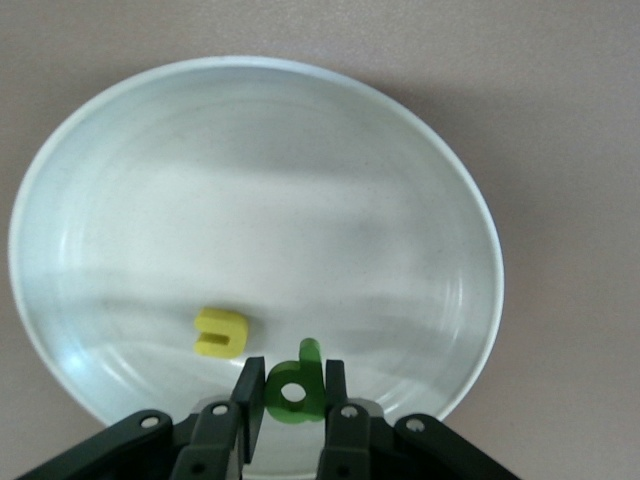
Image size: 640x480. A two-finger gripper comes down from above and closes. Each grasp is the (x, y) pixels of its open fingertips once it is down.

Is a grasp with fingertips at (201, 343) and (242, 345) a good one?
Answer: No

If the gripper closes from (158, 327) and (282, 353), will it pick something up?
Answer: Yes

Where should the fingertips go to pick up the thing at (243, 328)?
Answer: [[173, 324], [270, 342]]

